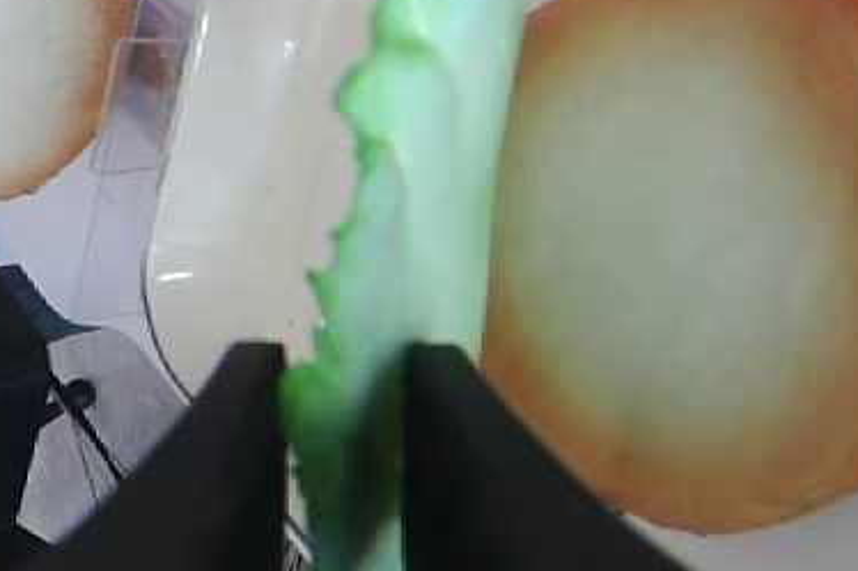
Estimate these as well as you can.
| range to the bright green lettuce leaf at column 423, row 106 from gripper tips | 3 cm |
